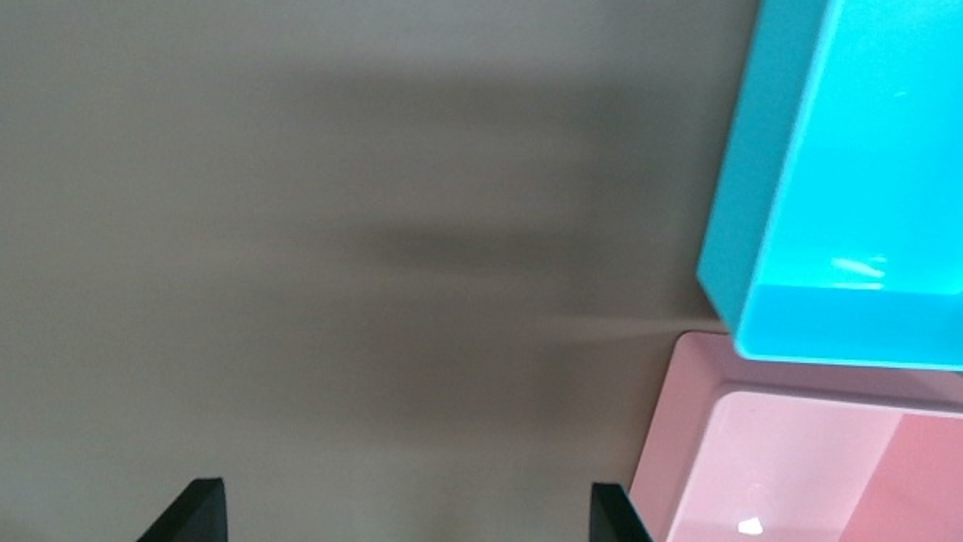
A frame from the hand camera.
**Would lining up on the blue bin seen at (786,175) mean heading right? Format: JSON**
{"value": true}

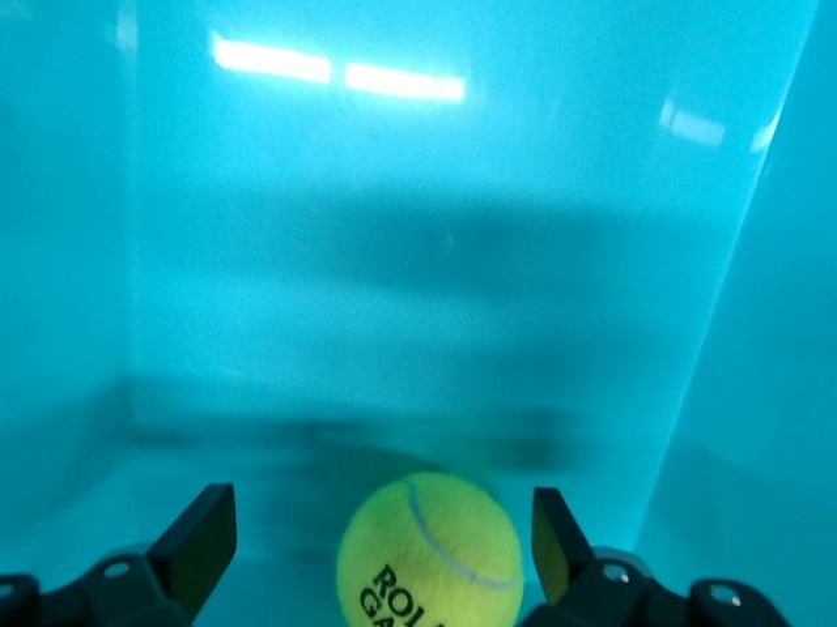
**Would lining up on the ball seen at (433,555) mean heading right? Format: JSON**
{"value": true}

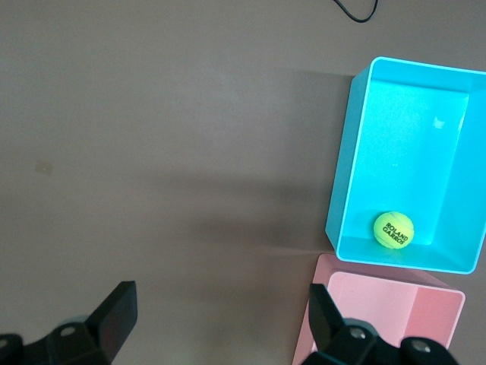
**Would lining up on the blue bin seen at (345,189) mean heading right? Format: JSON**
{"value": true}

